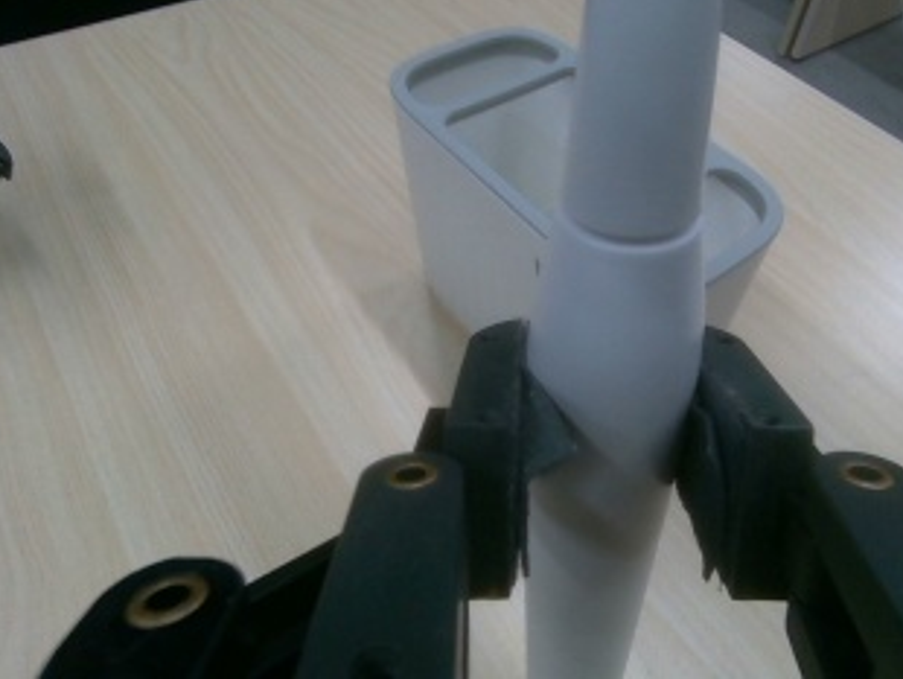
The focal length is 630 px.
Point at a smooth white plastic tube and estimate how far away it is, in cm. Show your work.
Position in the image: (616, 322)
Edges: (531, 321), (699, 334)
Size in pixels = √((699 - 531)² + (334 - 321)²) = 169 px
Real size ≈ 2.3 cm
Depth = focal length · real size / size in pixels = 630 · 2.3 / 169 = 8.6 cm
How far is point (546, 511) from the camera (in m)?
0.10
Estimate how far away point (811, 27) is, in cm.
172.1
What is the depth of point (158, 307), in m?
0.31
